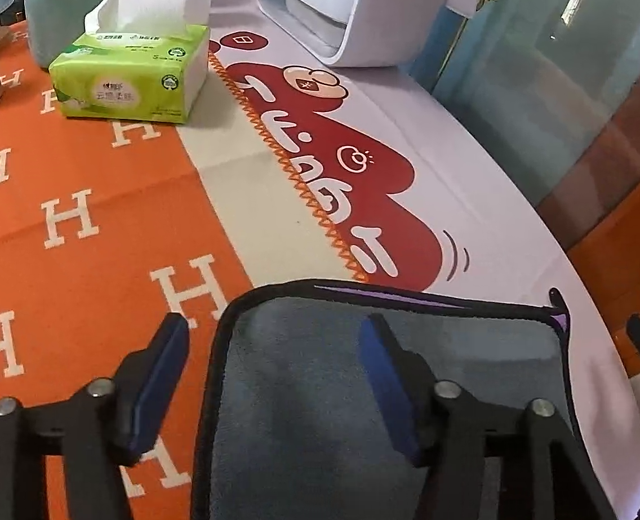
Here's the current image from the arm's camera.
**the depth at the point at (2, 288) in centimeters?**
16.2 centimeters.

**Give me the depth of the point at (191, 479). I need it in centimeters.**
15.2 centimeters.

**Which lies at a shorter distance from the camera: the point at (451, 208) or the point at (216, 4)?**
The point at (451, 208).

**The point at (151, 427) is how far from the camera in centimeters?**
7.2 centimeters.

